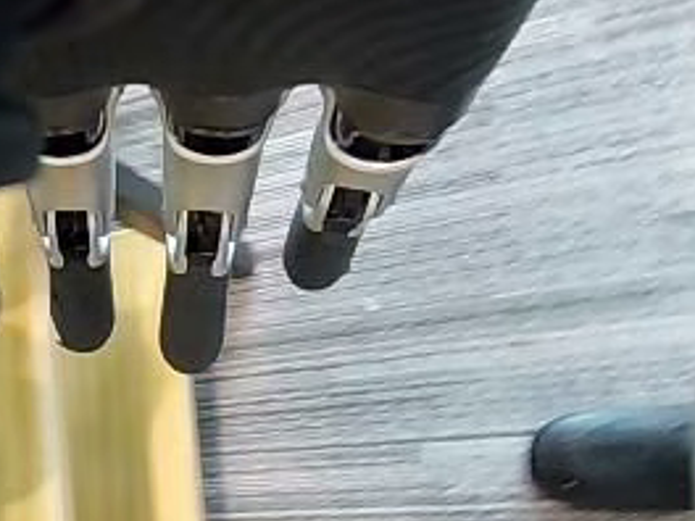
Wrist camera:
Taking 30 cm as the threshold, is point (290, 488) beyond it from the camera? Yep
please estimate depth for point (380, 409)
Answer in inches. ~24 in
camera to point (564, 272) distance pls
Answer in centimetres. ~58 cm
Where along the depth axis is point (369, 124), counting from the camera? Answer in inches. ~5 in
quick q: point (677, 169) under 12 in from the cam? Nope
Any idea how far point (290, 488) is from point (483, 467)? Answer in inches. ~5 in
